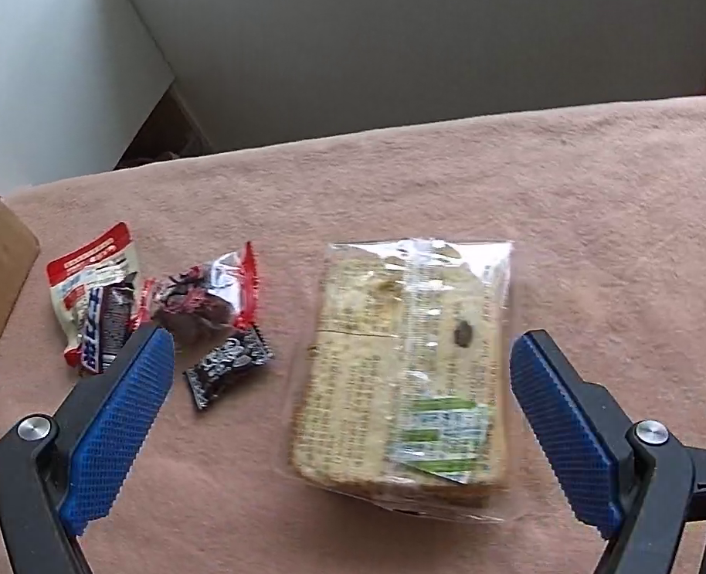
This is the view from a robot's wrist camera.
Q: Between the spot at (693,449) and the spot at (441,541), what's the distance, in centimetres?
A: 11.9 cm
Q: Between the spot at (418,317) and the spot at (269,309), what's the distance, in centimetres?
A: 10.2 cm
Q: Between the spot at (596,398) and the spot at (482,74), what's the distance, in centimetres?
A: 69.9 cm
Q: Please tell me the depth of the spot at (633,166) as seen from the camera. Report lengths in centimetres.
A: 22.2 cm
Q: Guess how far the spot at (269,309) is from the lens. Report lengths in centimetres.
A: 25.4 cm
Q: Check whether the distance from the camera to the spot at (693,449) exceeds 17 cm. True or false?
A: false
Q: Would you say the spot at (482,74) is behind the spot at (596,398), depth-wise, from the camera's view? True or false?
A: true
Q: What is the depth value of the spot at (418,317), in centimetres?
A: 18.0 cm
